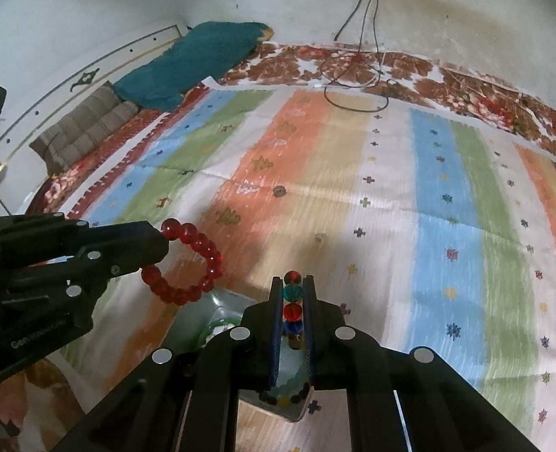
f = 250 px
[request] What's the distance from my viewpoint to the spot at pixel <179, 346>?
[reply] Approx. 22.2 cm
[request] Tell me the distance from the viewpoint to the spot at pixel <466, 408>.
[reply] Approx. 3.9 cm
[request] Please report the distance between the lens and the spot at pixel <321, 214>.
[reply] Approx. 36.3 cm
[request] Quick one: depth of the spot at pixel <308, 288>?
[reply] Approx. 11.2 cm
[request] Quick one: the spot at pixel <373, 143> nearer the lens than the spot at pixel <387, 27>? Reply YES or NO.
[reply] YES
